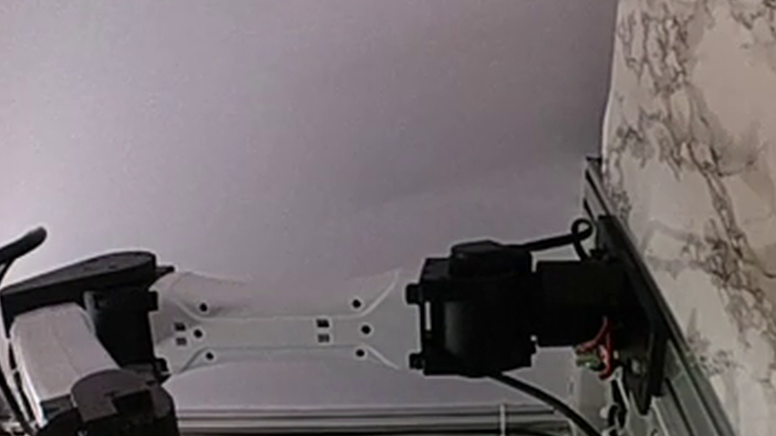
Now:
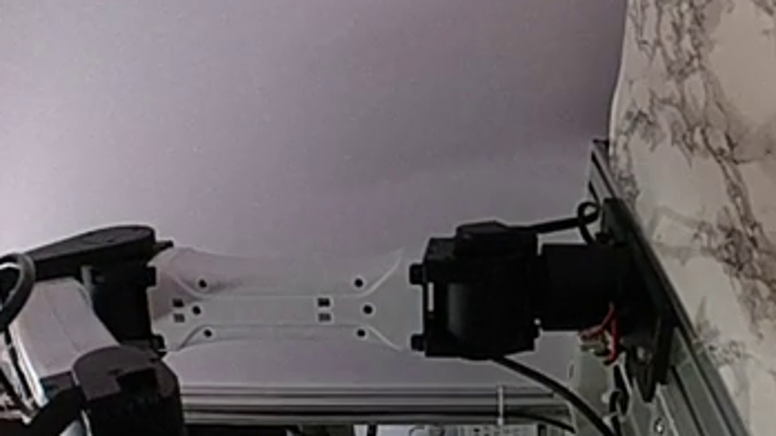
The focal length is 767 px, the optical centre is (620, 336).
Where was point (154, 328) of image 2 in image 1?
[157, 351]
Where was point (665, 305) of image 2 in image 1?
[658, 319]
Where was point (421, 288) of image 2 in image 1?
[418, 307]
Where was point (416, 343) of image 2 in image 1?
[415, 362]
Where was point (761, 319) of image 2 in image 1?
[748, 328]
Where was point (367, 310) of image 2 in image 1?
[366, 330]
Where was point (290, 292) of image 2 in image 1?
[289, 314]
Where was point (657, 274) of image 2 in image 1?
[649, 288]
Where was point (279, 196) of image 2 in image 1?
[278, 221]
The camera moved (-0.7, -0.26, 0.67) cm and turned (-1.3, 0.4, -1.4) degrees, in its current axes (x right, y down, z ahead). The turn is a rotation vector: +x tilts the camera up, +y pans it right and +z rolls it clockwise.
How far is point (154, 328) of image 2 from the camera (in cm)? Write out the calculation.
Same point in image 1: (157, 351)
Lens distortion: too large to triangulate
Estimated depth: about 45.0 cm
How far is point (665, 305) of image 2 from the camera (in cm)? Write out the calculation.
Same point in image 1: (658, 319)
Lens distortion: small
Corrected for the turn = (658, 319) rotated by (1.3, -0.4, 1.4) degrees = (653, 302)
Disparity in x = 653 - 665 = -12 px
Pixels from centre = 653 - 620 = 33 px
Depth = (focal length * move right - pixels from centre * move ahead) / disparity = (767 * (-0.7) - 33 * 0.67) / (-12) = (-536.9 - 22.11) / (-12) = -559.01 / (-12) = 46.6 cm
